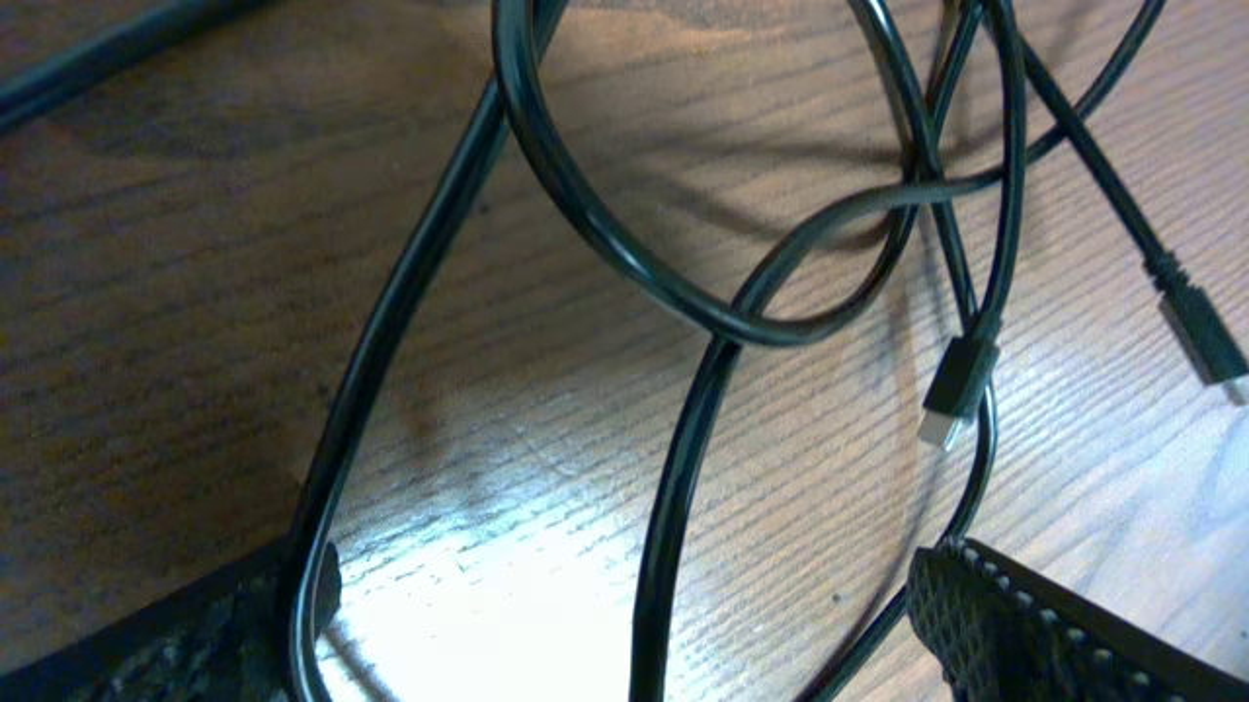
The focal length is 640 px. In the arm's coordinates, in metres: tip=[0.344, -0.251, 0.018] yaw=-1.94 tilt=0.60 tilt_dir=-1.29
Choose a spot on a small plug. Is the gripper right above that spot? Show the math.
Small plug: at (957, 390)
Where the gripper would land: (553, 516)
Offset right in the picture ≈ 0.094 m
Offset up in the picture ≈ 0.019 m
Picture right, in the arm's axes = (cos(yaw), sin(yaw)) = (cos(-1.94), sin(-1.94)) = (-0.361, -0.933)
Picture up, in the arm's axes = (-sin(yaw), cos(yaw)) = (0.933, -0.361)
Move = offset right × picture right + offset up × picture up = 0.094 × (-0.361, -0.933) + 0.019 × (0.933, -0.361) = (-0.016, -0.095) m
New position = tip + move = (0.344, -0.251) + (-0.016, -0.095) = (0.328, -0.346) m
Distance to move = √((-0.016)² + (-0.095)²) = 0.096 m
Lined up (within 0.02 m)? 0.096 ≥ 0.02, so no
